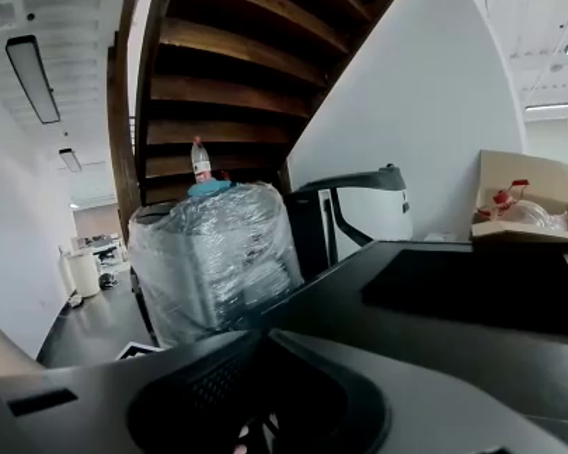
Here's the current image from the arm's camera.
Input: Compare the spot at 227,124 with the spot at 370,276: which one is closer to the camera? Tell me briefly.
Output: Pretty sure it's the spot at 370,276.
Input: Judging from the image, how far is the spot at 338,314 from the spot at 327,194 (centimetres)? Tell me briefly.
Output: They're about 85.6 centimeters apart.
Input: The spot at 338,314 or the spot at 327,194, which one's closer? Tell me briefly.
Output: Should be the spot at 338,314.
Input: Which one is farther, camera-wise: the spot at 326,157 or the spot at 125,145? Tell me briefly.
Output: It would be the spot at 326,157.
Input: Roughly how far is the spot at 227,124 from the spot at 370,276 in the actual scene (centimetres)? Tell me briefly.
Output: I'd say 136.6 centimeters.
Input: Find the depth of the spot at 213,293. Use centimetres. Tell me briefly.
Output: It's about 56.5 centimeters away.
